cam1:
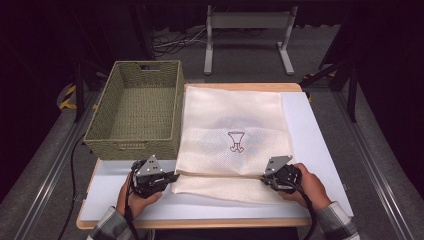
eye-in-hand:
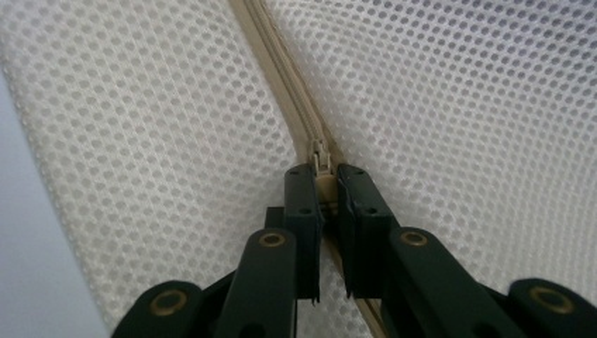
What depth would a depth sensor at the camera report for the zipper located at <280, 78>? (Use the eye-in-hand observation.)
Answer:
10.2 cm.
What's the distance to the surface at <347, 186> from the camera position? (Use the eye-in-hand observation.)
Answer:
8.5 cm.
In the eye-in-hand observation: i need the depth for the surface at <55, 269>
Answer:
11.7 cm.
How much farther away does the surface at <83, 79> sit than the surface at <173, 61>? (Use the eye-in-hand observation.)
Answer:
2.1 cm.
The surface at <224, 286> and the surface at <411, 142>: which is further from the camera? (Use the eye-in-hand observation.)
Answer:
The surface at <411, 142>.
